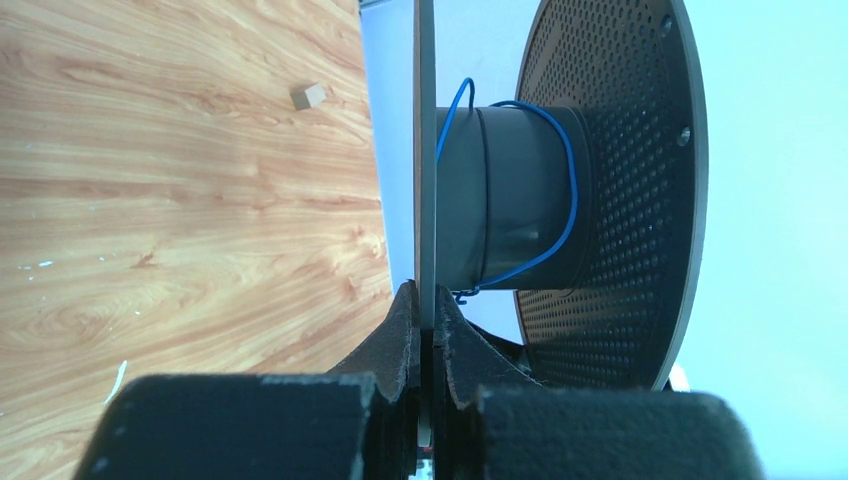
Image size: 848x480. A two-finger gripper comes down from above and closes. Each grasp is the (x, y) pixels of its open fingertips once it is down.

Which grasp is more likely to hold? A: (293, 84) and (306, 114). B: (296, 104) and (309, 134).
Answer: A

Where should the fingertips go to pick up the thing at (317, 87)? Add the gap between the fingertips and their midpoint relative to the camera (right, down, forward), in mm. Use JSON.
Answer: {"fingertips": [[298, 81], [310, 111]], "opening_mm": 45, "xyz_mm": [-184, -212, 621]}

